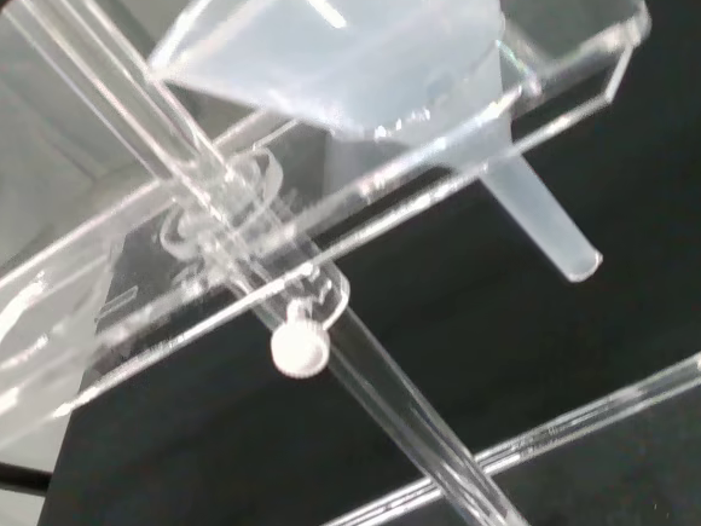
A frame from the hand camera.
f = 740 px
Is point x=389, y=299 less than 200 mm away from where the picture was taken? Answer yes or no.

No.

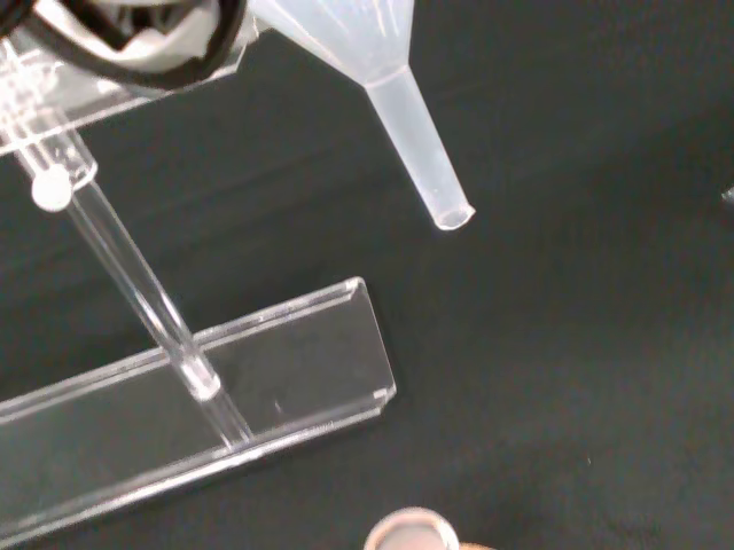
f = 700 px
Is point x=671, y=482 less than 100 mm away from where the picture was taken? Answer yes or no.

No.

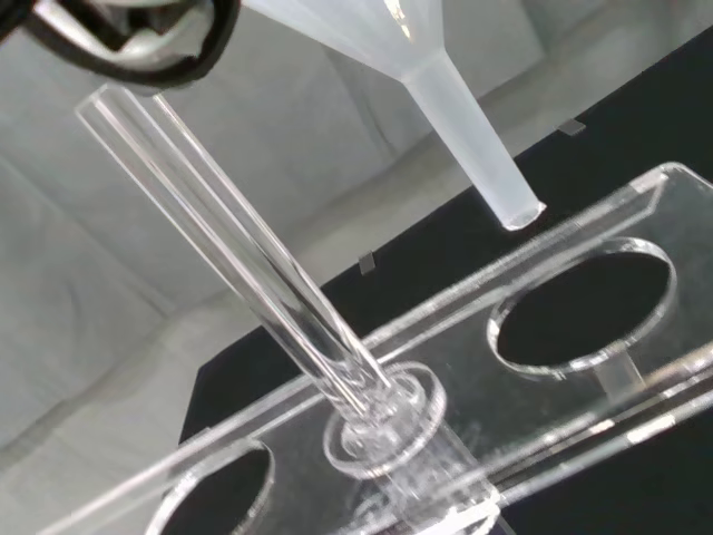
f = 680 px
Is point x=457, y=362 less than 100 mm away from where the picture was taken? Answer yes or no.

No.

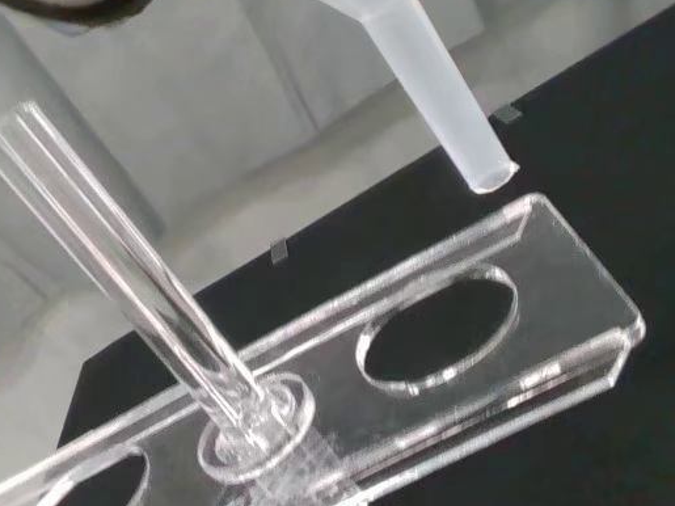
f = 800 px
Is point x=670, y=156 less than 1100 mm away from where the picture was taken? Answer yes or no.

Yes.

